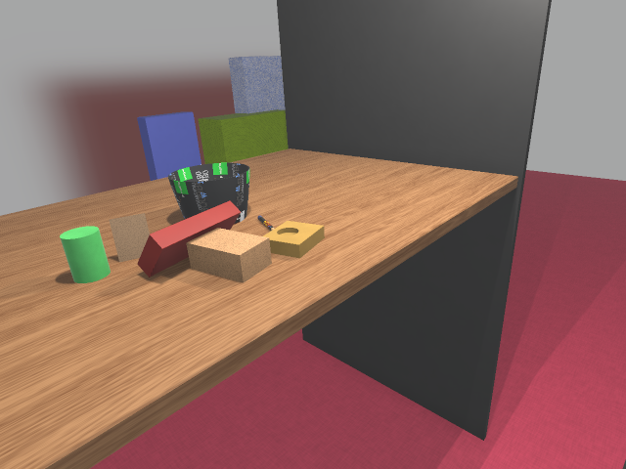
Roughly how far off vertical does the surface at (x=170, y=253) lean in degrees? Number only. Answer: 40
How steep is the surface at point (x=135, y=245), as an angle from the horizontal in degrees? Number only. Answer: 77
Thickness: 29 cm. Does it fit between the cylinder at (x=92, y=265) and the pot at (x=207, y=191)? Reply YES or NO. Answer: NO
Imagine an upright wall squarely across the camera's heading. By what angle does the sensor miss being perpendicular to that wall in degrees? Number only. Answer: 68
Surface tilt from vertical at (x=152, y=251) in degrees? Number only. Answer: 0
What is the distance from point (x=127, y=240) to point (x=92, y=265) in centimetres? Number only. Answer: 8
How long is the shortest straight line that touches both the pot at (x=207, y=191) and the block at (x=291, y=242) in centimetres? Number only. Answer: 12
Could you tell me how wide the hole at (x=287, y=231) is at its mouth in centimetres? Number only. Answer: 4
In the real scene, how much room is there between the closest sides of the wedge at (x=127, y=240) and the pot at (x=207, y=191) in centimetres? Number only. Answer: 10
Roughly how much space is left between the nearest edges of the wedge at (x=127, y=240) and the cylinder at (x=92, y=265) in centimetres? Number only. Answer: 2
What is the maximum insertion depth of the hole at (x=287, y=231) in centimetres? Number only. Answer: 1
